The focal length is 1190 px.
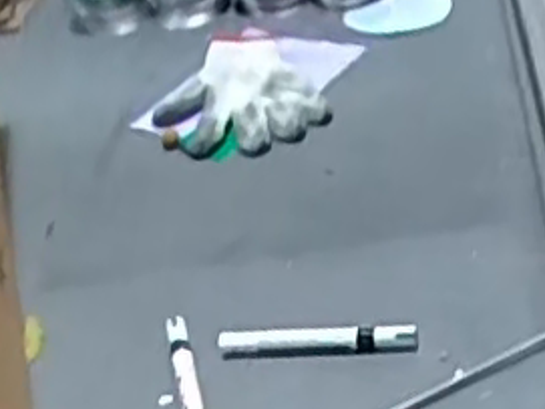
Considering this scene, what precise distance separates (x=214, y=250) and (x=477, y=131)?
24.5 centimetres

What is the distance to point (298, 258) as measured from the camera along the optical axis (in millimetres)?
953

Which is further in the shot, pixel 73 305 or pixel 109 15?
pixel 109 15

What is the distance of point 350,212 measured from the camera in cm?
100.8

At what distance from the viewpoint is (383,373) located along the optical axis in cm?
82.3

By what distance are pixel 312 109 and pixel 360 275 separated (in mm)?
257

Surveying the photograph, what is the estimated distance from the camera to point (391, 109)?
3.530ft

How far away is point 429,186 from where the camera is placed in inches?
39.26

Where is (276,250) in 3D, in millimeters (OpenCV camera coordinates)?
(4, 37, 974)

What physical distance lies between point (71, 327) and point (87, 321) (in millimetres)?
12

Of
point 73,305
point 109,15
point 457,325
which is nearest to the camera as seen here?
point 457,325

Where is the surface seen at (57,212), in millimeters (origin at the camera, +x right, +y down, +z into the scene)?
(-183, 7, 1082)

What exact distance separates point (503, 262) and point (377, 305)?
0.101m

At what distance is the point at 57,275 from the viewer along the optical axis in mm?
1023

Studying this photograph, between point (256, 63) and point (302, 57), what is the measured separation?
2.12 inches

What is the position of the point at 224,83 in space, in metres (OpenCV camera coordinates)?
(-0.045, -0.117, 1.186)

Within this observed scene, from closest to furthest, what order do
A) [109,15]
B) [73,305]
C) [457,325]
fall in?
1. [457,325]
2. [73,305]
3. [109,15]

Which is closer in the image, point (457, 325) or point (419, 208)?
point (457, 325)

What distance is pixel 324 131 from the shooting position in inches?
42.77

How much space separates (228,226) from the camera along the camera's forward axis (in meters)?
0.997

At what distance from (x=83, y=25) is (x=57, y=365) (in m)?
0.549

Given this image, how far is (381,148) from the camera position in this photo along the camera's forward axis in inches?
41.70

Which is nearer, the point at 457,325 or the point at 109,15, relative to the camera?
the point at 457,325
